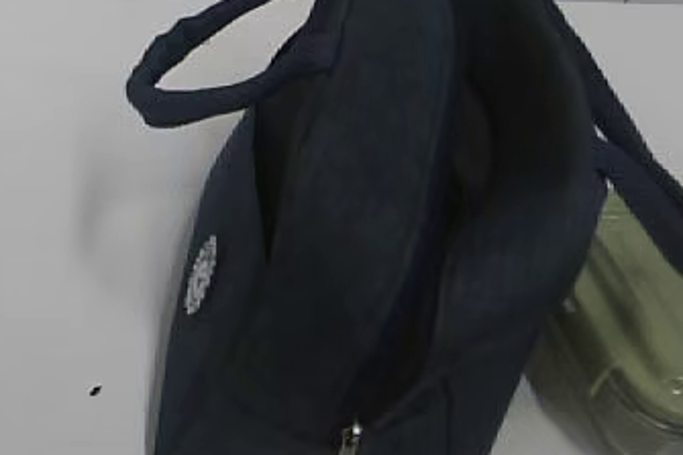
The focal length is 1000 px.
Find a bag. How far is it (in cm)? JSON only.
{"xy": [406, 192], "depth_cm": 32.2}
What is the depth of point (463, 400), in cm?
34.6
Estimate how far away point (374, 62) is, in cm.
33.9
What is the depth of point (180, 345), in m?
0.420
